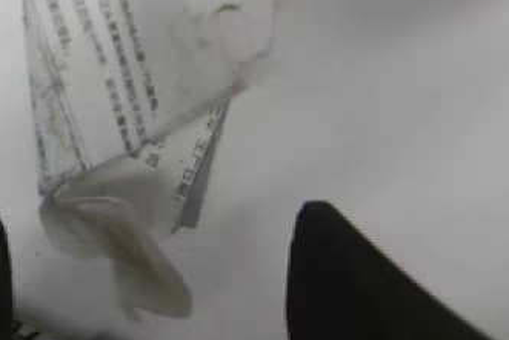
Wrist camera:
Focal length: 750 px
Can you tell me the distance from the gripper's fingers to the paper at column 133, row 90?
3.4 centimetres from the fingertips.
